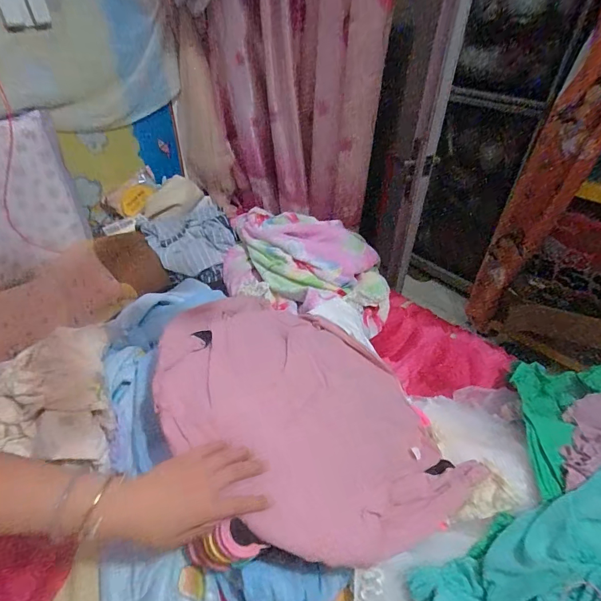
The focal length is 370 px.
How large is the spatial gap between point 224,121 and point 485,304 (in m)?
1.323

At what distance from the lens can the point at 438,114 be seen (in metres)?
1.019

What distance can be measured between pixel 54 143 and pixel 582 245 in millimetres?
1708

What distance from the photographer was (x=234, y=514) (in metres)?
0.407

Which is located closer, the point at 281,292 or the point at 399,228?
the point at 281,292

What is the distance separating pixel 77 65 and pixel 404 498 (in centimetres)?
119.6

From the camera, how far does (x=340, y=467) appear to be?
49.1 cm

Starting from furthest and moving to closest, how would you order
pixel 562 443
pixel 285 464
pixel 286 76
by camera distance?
pixel 286 76, pixel 562 443, pixel 285 464

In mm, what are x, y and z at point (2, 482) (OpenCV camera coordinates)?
(-260, 159, 325)

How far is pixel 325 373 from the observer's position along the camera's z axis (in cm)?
59.1

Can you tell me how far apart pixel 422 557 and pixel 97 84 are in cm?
126.1

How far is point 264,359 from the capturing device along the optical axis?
1.839ft

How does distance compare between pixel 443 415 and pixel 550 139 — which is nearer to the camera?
pixel 443 415

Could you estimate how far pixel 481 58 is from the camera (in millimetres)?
1428

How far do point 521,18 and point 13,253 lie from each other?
1.774 meters

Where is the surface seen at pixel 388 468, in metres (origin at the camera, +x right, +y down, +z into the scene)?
(0.124, 0.238, 0.527)

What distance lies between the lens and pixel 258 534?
418mm

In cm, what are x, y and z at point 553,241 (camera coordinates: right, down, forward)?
(96.6, -22.6, 142.4)

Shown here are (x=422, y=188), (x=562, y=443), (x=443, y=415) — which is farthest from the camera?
(x=422, y=188)

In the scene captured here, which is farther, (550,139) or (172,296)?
(550,139)

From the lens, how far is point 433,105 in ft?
3.310

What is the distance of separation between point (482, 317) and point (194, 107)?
1442 millimetres

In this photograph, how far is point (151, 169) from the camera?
1183 millimetres
